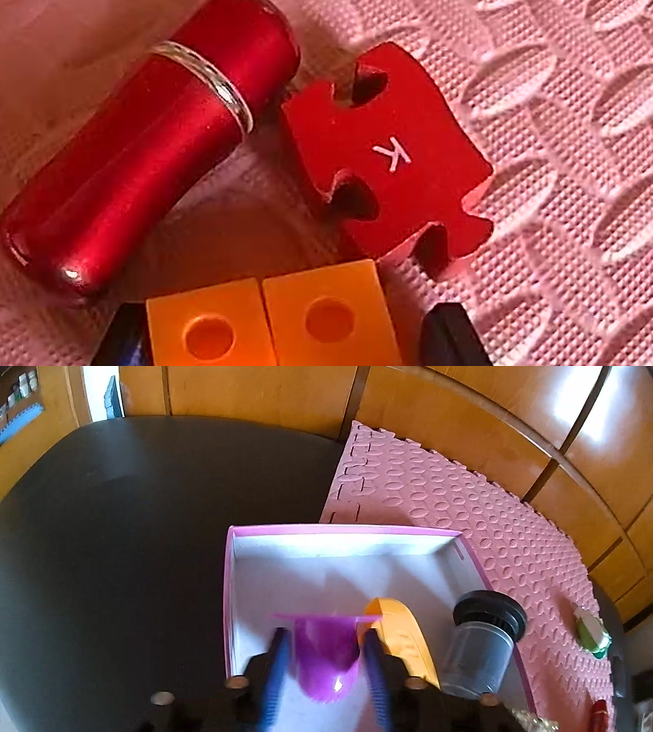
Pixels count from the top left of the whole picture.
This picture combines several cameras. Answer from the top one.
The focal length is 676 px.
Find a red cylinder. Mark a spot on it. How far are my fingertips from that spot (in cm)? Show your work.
Where the fingertips would meet: pixel (293, 326), depth ≈ 12.9 cm
Red cylinder: pixel (150, 141), depth ≈ 11.9 cm
Ahead = object depth - fingertip depth = 11.9 - 12.9 = -1.0 cm
Right of the fingertips ≈ -2.6 cm
Down from the fingertips ≈ -3.6 cm
Distance = √(ahead² + right² + down²) = √((-1.0)² + (-2.6)² + (-3.6)²) = 4.6 cm
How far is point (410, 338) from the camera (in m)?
0.125
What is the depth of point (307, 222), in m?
0.137
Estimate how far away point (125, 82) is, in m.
0.125
